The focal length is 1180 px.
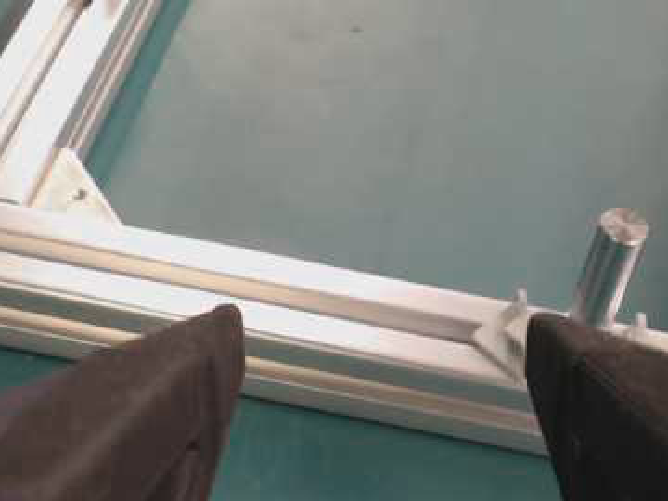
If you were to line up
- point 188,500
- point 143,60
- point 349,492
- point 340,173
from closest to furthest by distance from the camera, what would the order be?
1. point 188,500
2. point 349,492
3. point 340,173
4. point 143,60

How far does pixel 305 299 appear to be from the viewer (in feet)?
1.105

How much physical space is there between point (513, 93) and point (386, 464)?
0.169 meters

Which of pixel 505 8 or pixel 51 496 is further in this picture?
pixel 505 8

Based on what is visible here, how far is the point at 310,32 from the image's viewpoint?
0.451 metres

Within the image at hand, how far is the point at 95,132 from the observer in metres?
0.398

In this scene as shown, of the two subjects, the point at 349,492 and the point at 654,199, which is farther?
the point at 654,199

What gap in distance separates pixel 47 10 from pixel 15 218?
0.099 metres

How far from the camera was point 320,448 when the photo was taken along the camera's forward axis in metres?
0.330

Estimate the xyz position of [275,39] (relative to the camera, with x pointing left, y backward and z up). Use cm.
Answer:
(2.2, -44.7, 7.9)

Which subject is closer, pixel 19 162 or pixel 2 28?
pixel 19 162

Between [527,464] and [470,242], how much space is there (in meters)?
0.084

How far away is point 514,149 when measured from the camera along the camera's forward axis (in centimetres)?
41.7

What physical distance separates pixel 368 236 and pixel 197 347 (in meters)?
0.257

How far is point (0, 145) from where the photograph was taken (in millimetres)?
370

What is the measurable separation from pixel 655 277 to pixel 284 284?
128 mm

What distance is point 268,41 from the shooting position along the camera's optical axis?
44.6 cm

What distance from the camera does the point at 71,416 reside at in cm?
10.0

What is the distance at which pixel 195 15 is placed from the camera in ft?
1.486

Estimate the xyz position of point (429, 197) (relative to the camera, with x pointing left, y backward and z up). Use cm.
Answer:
(-3.2, -39.8, 1.8)

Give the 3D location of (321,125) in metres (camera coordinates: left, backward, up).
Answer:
(0.004, -0.417, 0.044)

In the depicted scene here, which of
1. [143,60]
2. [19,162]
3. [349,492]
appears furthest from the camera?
[143,60]

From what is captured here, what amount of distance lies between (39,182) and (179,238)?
0.051 m
